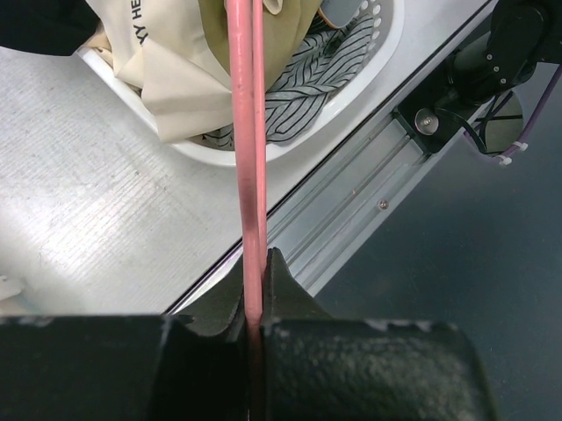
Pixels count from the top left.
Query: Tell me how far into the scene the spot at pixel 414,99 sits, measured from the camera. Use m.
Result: 0.369 m
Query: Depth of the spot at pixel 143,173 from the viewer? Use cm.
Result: 30.9 cm
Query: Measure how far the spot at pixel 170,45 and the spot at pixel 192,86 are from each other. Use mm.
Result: 40 mm
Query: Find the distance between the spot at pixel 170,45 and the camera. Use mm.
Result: 211 mm
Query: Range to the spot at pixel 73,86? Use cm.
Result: 29.8 cm
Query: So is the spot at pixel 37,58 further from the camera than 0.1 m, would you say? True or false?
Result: True
